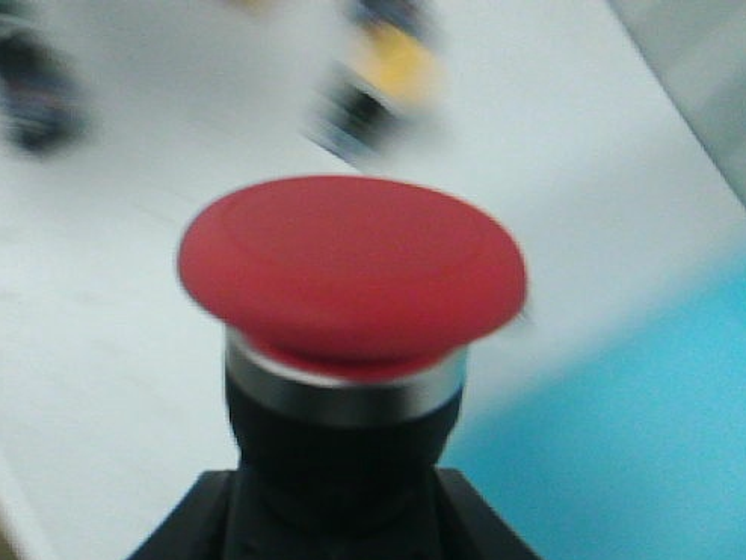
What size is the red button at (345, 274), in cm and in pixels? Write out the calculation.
Real size: about 4.1 cm
Opposite edges: (182, 247), (521, 304)
Size in pixels = sqrt((521 - 182)^2 + (304 - 247)^2) = 344 px
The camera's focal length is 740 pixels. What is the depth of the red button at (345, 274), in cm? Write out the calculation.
Distance from the camera = focal length * real size / size in pixels = 740 * 4.1 / 344 = 8.8 cm
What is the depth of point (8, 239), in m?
0.361
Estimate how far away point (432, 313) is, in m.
0.083
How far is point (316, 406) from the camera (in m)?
0.086
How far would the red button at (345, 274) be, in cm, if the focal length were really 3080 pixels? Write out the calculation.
Distance from the camera = focal length * real size / size in pixels = 3080 * 4.1 / 344 = 36.7 cm
